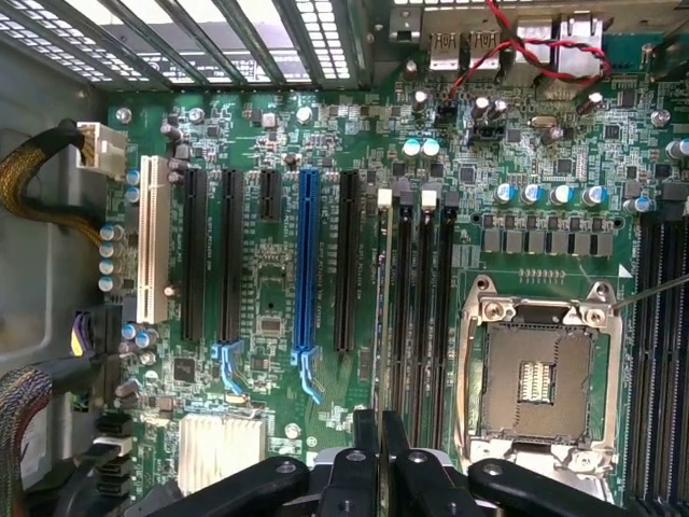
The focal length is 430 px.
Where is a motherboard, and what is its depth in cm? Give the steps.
Pixel: (407, 247)
Edges: (101, 263), (656, 270)
Apparent size = sqrt((656 - 101)^2 + (270 - 263)^2) = 555 px
Real size: about 27.7 cm
Distance = focal length * real size / apparent size = 430 * 27.7 / 555 = 21.5 cm
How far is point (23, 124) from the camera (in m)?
0.19
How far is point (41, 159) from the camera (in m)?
0.17
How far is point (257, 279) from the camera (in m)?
0.23
